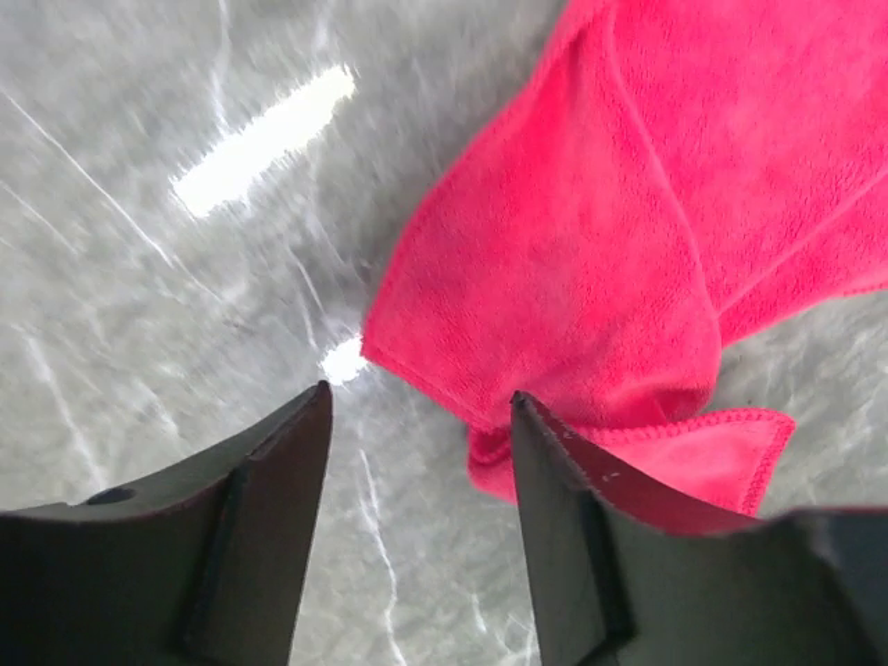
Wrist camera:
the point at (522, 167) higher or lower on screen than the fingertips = higher
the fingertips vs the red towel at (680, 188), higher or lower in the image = lower
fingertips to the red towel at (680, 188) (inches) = 5
